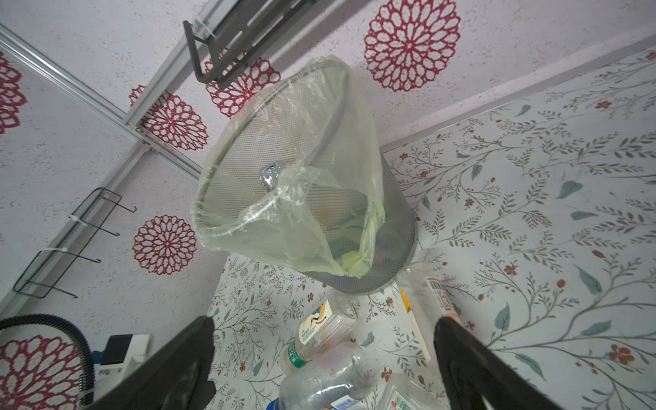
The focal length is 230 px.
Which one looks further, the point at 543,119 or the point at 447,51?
the point at 447,51

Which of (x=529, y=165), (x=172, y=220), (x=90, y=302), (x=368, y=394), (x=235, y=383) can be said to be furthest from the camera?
(x=172, y=220)

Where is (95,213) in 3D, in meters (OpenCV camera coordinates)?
(-0.574, 0.032, 0.570)

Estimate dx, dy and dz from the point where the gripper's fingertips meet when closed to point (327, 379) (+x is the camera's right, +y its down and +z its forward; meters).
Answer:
(0.003, 0.180, 0.219)

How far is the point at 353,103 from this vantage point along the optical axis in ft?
0.759

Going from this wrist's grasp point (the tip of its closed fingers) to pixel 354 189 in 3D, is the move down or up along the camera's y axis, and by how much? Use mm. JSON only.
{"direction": "up", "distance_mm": 60}

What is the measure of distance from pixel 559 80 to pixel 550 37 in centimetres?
7.0

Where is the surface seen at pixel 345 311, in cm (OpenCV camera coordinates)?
(3.2, 16.8, 36.7)

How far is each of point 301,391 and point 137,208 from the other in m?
0.652

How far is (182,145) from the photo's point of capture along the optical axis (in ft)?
2.424

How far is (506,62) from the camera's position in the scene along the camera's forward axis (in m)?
0.433

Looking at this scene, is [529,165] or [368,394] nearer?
[368,394]

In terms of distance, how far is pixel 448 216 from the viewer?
39.4cm

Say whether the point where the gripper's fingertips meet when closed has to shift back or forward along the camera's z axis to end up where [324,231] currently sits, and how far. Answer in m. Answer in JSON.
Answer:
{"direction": "forward", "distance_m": 0.146}

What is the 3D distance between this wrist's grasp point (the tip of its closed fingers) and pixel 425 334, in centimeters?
24.8

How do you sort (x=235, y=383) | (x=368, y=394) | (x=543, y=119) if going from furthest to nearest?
(x=235, y=383) → (x=543, y=119) → (x=368, y=394)

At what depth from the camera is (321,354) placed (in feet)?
1.160

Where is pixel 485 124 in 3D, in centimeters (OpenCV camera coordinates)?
(30.8, -13.5, 44.1)

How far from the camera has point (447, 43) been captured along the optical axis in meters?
0.425

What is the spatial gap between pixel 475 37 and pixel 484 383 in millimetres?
522

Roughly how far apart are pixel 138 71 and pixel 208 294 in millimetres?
631

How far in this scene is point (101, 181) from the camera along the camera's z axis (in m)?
0.609

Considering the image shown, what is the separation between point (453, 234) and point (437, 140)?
8.26 inches

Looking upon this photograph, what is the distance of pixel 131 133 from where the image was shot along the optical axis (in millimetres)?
675

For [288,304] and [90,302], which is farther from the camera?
[90,302]

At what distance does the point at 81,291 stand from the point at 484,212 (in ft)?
2.832

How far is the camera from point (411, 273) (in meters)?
0.328
